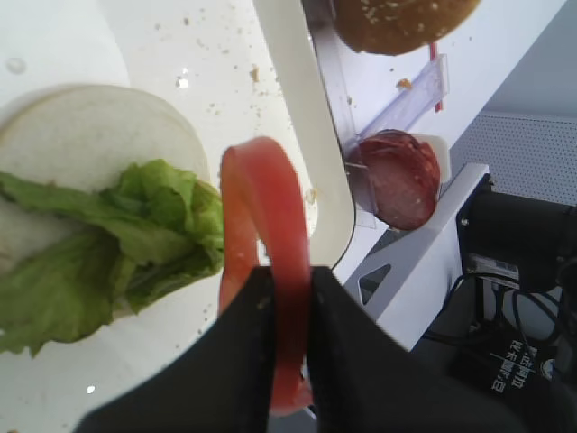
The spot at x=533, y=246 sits 41 centimetres from the camera.
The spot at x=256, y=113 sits 24 centimetres from the camera.
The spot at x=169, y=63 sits 20 centimetres from the camera.
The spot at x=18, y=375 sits 17 centimetres from the camera.
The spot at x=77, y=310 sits 14 centimetres from the camera.
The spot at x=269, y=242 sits 11 centimetres from the camera.
